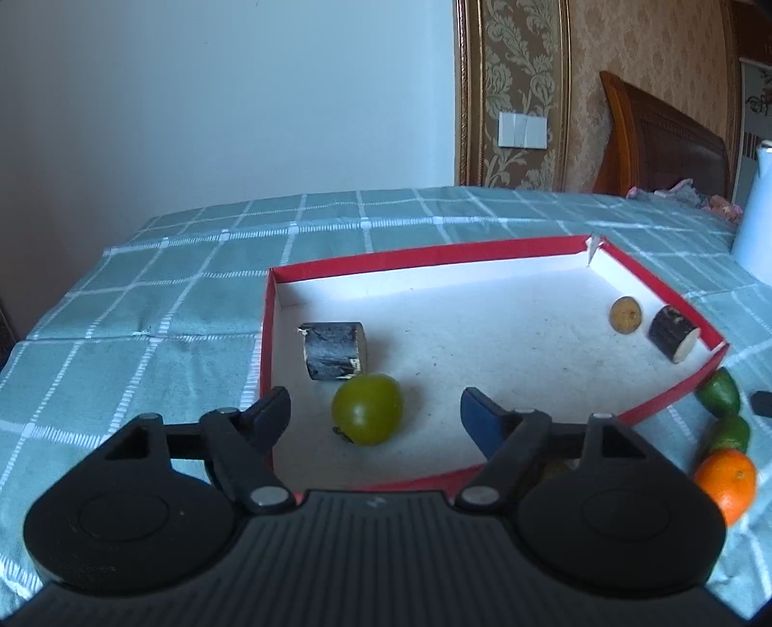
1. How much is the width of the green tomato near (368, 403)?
approx. 33 mm
